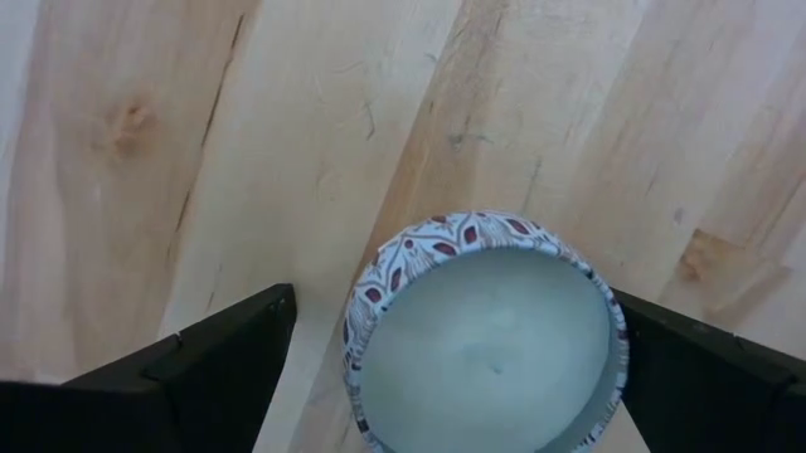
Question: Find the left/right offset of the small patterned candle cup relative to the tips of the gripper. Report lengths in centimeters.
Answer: right: 0.8 centimeters

